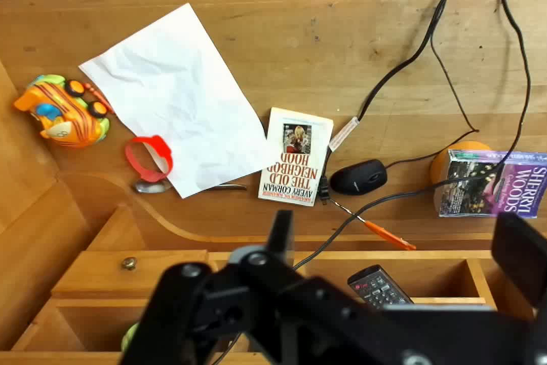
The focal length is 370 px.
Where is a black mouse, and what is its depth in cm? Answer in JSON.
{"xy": [359, 178], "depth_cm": 66.3}
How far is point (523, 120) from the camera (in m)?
0.62
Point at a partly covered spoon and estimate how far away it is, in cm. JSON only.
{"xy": [152, 186], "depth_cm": 71.1}
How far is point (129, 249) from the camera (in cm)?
73.3
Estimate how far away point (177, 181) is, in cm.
69.7
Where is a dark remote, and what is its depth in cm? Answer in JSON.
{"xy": [376, 285], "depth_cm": 47.8}
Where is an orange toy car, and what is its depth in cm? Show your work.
Location: (66, 111)
Opposite edges: (43, 137), (90, 85)
Size in the image = sqrt((90 - 43)**2 + (137 - 85)**2) = 70 px
Physical size ~ 10.8 cm
Depth = focal length * physical size / size in the image = 370 * 10.8 / 70 = 57.1 cm
